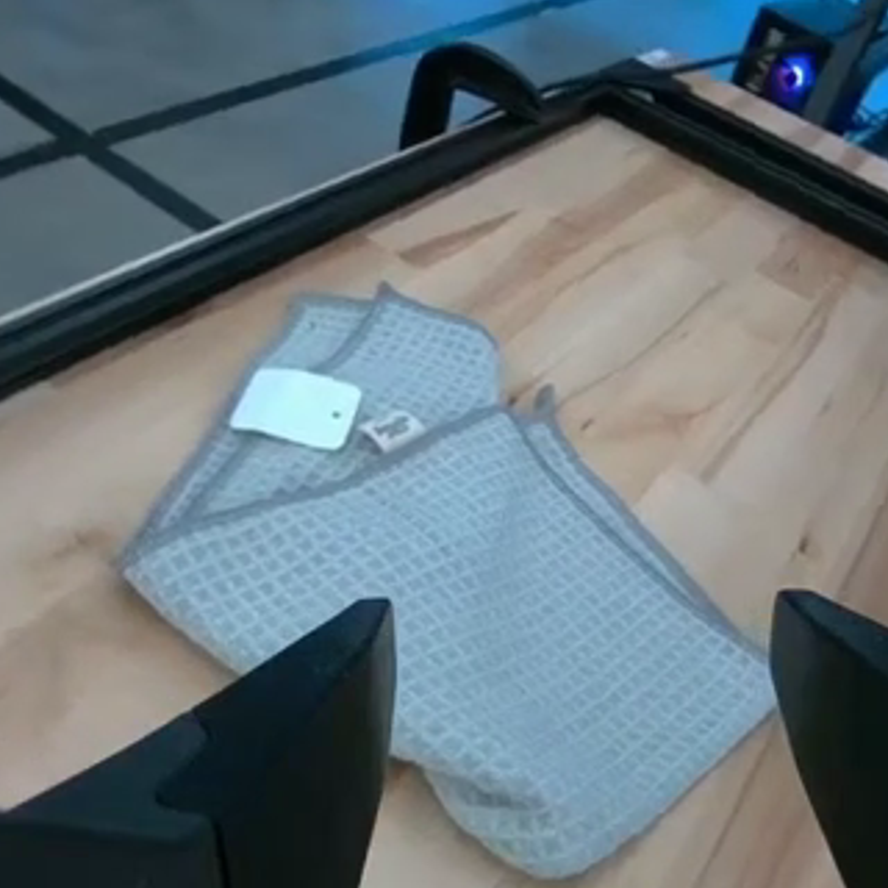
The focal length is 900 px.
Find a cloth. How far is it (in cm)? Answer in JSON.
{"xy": [584, 689], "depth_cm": 32.9}
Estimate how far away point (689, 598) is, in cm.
38.1
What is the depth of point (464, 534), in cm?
35.1
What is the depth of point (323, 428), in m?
0.381
